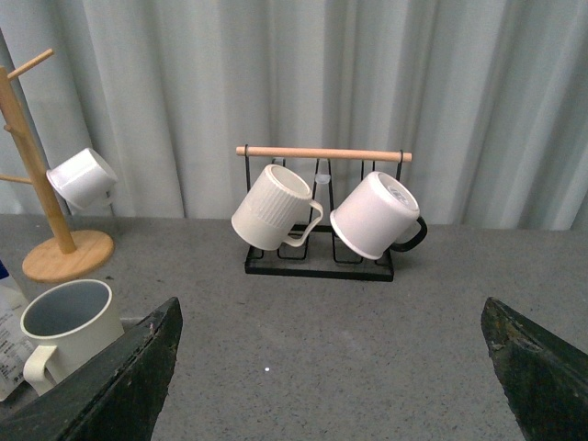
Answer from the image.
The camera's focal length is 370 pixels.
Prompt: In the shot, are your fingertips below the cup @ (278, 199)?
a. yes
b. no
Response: a

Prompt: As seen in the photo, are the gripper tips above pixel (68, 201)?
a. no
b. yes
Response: a

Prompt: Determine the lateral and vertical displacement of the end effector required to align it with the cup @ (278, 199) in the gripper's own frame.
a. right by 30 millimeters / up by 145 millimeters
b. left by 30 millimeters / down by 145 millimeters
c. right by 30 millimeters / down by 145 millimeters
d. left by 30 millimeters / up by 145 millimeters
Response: b

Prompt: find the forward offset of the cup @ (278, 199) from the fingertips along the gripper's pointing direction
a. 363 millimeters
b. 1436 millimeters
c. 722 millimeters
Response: a

